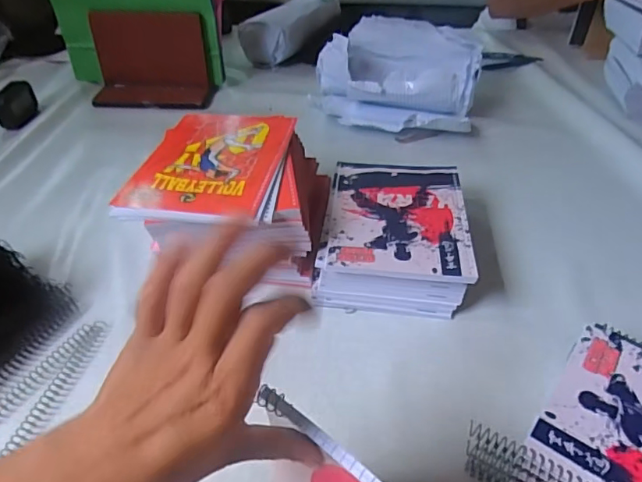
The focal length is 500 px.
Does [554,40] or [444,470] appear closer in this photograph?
[444,470]

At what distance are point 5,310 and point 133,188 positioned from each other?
174 mm

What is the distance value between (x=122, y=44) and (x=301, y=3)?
1.324 feet

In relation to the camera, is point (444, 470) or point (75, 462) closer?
point (75, 462)

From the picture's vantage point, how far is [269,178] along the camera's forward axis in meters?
0.509

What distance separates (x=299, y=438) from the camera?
0.898ft

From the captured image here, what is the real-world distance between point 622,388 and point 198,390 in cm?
33.7

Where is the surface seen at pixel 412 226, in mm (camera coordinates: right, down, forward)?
(98, -16, 536)

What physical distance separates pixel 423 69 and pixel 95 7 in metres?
0.556

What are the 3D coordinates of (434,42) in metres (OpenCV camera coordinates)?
(0.201, -0.351, 0.874)

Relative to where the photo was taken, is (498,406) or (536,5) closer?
(498,406)

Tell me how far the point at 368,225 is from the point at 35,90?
725 millimetres

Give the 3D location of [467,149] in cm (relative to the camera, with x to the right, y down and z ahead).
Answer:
(22.6, -14.1, 76.4)

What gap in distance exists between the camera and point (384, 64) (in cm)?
92.6

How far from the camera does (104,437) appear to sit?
0.229 metres

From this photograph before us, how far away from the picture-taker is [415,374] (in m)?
0.465

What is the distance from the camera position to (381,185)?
0.600 meters

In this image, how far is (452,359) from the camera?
0.473 meters

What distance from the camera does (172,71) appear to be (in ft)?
2.932

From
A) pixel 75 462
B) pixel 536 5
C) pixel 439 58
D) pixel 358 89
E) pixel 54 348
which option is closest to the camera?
pixel 75 462

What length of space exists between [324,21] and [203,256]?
38.12 inches

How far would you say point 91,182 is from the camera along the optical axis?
73.8 centimetres

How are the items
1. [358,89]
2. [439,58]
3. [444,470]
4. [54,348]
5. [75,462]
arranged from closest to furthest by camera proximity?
[75,462], [444,470], [54,348], [358,89], [439,58]
